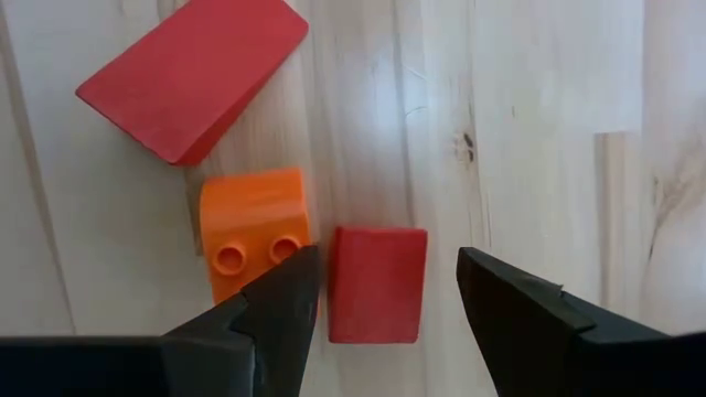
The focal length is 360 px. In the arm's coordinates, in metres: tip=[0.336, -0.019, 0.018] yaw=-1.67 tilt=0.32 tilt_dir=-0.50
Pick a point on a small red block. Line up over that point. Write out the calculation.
Small red block: pixel (378, 283)
Where the gripper would land: (393, 261)
Gap right in the picture ~ -0.004 m
Gap up in the picture ~ -0.007 m
Picture right, in the arm's axes = (cos(yaw), sin(yaw)) = (cos(-1.67), sin(-1.67)) = (-0.099, -0.995)
Picture up, in the arm's axes = (-sin(yaw), cos(yaw)) = (0.995, -0.099)
Move = gap right * picture right + gap up * picture up = -0.004 * (-0.099, -0.995) + (-0.007) * (0.995, -0.099) = (-0.007, 0.005) m
Goal = tip + move = (0.336, -0.019) + (-0.007, 0.005) = (0.329, -0.014) m
Length of the move = sqrt((-0.007)**2 + 0.005**2) = 0.009 m
Lined up before moving (within 0.02 m)? 0.009 < 0.02, so yes
